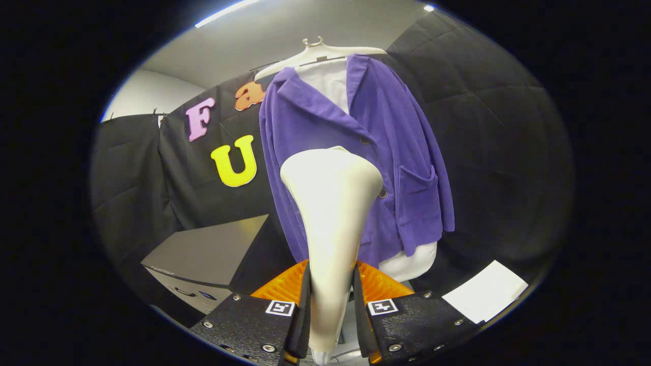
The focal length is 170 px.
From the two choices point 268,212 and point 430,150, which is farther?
point 268,212

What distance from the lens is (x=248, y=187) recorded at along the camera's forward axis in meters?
0.93

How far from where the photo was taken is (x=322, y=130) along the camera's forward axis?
1.083 ft

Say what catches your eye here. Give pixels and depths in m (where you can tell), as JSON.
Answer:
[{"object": "bright strip light", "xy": [227, 10]}, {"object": "dark counter", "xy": [457, 264], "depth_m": 0.655}]

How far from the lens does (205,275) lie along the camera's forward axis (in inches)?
8.62

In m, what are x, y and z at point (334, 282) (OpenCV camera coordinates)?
(0.004, 0.077, 0.104)

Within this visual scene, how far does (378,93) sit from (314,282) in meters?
0.40

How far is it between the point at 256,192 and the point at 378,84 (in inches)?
35.39

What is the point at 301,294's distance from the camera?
8.0cm

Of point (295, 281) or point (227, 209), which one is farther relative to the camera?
point (227, 209)

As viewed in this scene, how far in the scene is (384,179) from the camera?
0.33 meters

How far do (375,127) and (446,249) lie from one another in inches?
37.44

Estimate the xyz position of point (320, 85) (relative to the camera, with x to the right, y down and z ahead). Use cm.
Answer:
(-2.3, -28.0, 31.8)

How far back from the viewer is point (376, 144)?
31.7cm

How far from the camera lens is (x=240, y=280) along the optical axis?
0.23 m

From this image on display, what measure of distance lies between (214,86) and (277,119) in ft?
3.65

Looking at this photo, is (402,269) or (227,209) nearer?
(402,269)

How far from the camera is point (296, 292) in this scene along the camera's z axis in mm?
82
